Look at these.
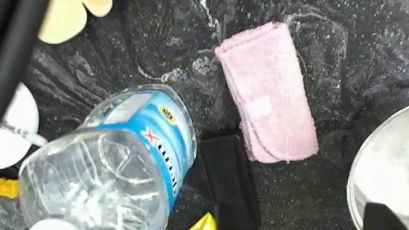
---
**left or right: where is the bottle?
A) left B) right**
A) left

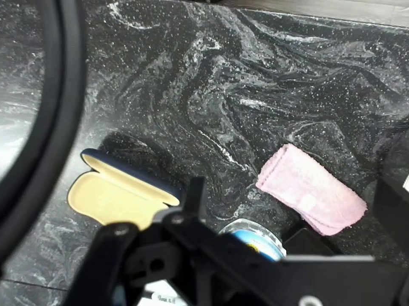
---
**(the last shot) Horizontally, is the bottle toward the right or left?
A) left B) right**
B) right

